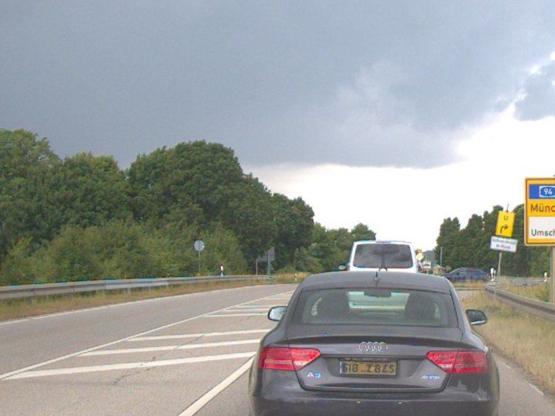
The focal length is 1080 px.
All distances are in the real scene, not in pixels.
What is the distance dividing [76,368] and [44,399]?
310 centimetres

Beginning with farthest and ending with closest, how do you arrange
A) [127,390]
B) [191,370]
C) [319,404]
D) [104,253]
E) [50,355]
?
[104,253] → [50,355] → [191,370] → [127,390] → [319,404]

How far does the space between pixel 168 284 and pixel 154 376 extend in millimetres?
36003

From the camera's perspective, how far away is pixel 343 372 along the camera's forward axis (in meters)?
7.05

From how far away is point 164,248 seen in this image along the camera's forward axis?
6151 cm

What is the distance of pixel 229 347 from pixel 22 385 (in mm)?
6057

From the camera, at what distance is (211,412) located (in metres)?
10.8

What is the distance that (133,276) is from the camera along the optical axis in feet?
162

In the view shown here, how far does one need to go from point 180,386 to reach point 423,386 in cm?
650

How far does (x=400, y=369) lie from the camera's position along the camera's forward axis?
276 inches

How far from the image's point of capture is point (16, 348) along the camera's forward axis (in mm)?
18219

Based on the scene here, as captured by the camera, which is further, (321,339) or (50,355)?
(50,355)

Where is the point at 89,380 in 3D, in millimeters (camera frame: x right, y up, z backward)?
(-2299, -2029, -13600)

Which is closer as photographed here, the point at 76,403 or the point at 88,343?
the point at 76,403

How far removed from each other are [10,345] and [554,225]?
12225 millimetres

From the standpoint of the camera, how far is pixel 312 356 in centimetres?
702

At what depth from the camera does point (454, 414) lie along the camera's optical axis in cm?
683

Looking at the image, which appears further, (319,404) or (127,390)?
(127,390)

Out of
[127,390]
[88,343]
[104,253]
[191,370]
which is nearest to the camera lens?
[127,390]

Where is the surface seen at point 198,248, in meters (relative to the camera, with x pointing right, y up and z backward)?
(-4.50, -2.26, -63.51)

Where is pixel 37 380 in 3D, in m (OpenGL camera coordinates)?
(-2.88, -2.00, -13.42)

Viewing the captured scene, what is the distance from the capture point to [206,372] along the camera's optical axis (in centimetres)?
1464

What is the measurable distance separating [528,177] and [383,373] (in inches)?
719
